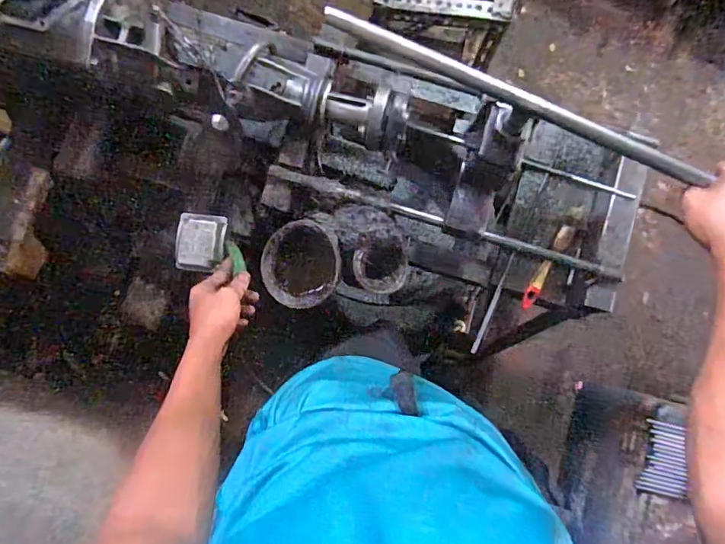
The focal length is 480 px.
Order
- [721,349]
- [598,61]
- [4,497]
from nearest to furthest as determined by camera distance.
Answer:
[721,349] < [4,497] < [598,61]

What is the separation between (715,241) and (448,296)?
14.35 inches

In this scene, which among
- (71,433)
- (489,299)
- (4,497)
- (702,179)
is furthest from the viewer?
(71,433)

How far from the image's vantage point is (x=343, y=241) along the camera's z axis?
701 mm

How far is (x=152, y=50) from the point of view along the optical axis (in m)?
0.615

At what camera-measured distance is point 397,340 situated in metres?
0.754

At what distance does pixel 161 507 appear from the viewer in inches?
15.46

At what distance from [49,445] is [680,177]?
50.40 inches

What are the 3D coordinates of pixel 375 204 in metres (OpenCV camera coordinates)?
(0.018, -0.096, 0.687)

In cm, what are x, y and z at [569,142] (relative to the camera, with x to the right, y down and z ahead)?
(32.6, -20.4, 76.0)

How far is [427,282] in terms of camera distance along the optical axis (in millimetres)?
740

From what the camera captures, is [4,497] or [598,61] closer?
[4,497]

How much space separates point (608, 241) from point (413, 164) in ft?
0.966

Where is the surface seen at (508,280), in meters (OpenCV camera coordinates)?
(0.221, 0.012, 0.731)

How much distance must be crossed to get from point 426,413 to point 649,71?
146.5 cm

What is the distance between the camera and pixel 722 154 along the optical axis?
1.427m

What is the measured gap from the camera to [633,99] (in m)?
1.450

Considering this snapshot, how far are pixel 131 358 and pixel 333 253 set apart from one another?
33.28 inches

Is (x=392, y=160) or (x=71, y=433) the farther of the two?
(x=71, y=433)

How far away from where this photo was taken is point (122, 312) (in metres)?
1.294

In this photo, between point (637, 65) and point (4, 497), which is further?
point (637, 65)

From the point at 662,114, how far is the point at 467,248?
44.39 inches

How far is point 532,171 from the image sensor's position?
2.447ft
